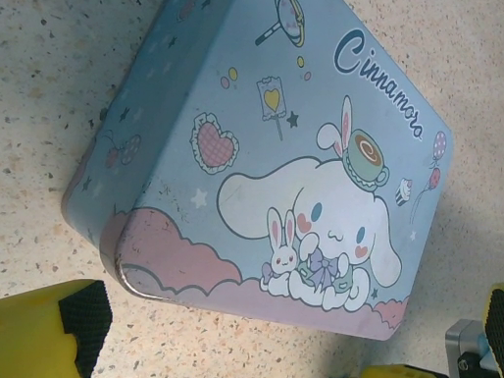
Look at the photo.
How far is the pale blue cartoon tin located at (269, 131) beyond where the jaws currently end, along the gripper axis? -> Approx. 5.8 centimetres.
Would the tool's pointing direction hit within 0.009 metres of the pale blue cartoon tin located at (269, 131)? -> No.
